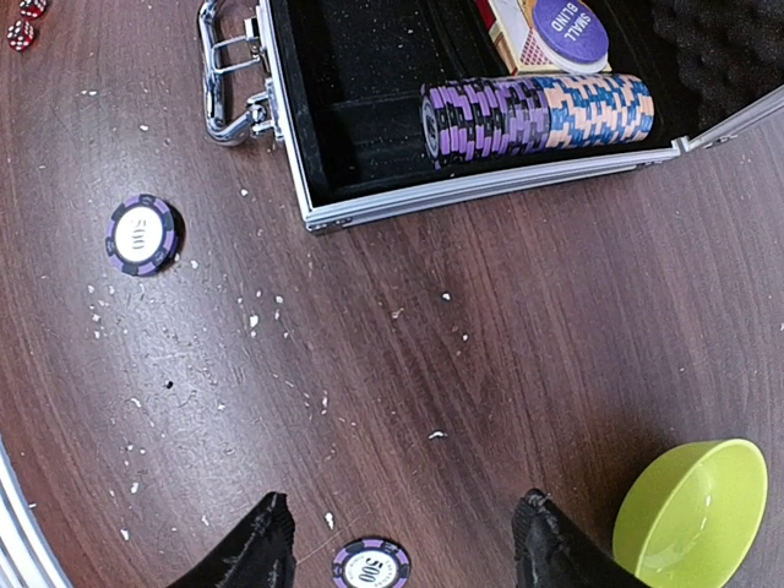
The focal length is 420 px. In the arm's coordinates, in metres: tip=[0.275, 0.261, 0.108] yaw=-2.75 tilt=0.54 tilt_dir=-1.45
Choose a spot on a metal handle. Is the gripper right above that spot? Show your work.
Metal handle: pixel (254, 121)
Where the gripper would land: (372, 429)
Gap right in the picture ≈ -0.053 m
Gap up in the picture ≈ 0.137 m
Picture right, in the arm's axes = (cos(yaw), sin(yaw)) = (cos(-2.75), sin(-2.75)) = (-0.924, -0.382)
Picture up, in the arm's axes = (-sin(yaw), cos(yaw)) = (0.382, -0.924)
Move = gap right × picture right + gap up × picture up = -0.053 × (-0.924, -0.382) + 0.137 × (0.382, -0.924) = (0.101, -0.106) m
Target = tip + move = (0.275, 0.261) + (0.101, -0.106) = (0.376, 0.155) m
Distance to move = √(0.101² + (-0.106)²) = 0.146 m
Lined up (within 0.02 m)? 0.146 ≥ 0.02, so no
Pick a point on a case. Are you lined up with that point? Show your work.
Case: pixel (344, 66)
Where the gripper would land: (372, 429)
Gap right in the picture ≈ -0.014 m
Gap up in the picture ≈ 0.181 m
Picture right, in the arm's axes = (cos(yaw), sin(yaw)) = (cos(-2.75), sin(-2.75)) = (-0.924, -0.382)
Picture up, in the arm's axes = (-sin(yaw), cos(yaw)) = (0.382, -0.924)
Move = gap right × picture right + gap up × picture up = -0.014 × (-0.924, -0.382) + 0.181 × (0.382, -0.924) = (0.082, -0.162) m
Target = tip + move = (0.275, 0.261) + (0.082, -0.162) = (0.357, 0.099) m
Distance to move = √(0.082² + (-0.162)²) = 0.182 m
Lined up (within 0.02 m)? 0.182 ≥ 0.02, so no
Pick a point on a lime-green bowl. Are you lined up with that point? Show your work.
Lime-green bowl: pixel (690, 517)
Where the gripper would land: (372, 429)
Gap right in the picture ≈ 0.202 m
Gap up in the picture ≈ -0.085 m
Picture right, in the arm's axes = (cos(yaw), sin(yaw)) = (cos(-2.75), sin(-2.75)) = (-0.924, -0.382)
Picture up, in the arm's axes = (-sin(yaw), cos(yaw)) = (0.382, -0.924)
Move = gap right × picture right + gap up × picture up = 0.202 × (-0.924, -0.382) + (-0.085) × (0.382, -0.924) = (-0.219, 0.001) m
Target = tip + move = (0.275, 0.261) + (-0.219, 0.001) = (0.056, 0.262) m
Distance to move = √((-0.219)² + 0.001²) = 0.219 m
Lined up (within 0.02 m)? 0.219 ≥ 0.02, so no
